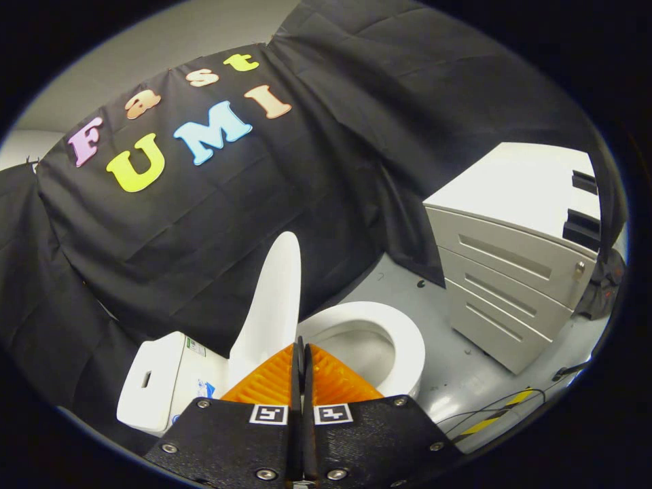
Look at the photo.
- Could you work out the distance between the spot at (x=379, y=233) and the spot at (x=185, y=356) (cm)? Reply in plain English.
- The 3D distance between the spot at (x=379, y=233) and the spot at (x=185, y=356) comes to 119.4 centimetres.
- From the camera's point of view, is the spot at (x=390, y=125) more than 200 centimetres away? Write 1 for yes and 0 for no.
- 0
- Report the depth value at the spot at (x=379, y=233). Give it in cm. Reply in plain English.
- The distance between the lens and the spot at (x=379, y=233) is 130.5 centimetres.
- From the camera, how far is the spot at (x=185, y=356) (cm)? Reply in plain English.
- The spot at (x=185, y=356) appears at a camera distance of 35.0 centimetres.
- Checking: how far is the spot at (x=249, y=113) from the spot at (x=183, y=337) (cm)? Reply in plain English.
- The spot at (x=183, y=337) lies at a distance from the spot at (x=249, y=113) of about 126.7 centimetres.
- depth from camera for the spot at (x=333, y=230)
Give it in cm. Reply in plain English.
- Measured from the camera, the spot at (x=333, y=230) is 120.0 centimetres away.
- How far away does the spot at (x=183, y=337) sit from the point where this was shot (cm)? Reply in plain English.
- Along the camera's viewing axis, the spot at (x=183, y=337) is 40.2 centimetres out.
